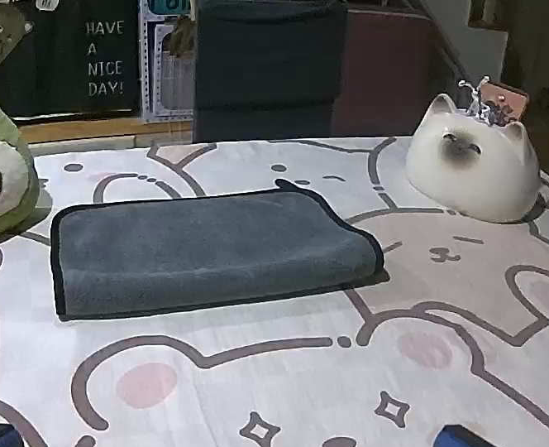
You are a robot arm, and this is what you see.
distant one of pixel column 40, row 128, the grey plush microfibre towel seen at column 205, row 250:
Pixel column 40, row 128.
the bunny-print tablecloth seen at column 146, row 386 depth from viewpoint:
0.435 m.
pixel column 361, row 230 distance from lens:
0.605 m.
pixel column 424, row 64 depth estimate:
2.265 m.
